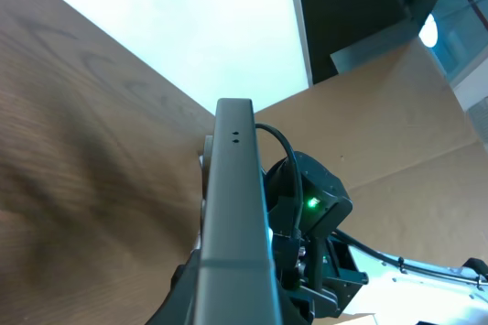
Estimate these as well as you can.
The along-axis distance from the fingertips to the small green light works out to 5.0 inches.
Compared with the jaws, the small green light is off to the right.
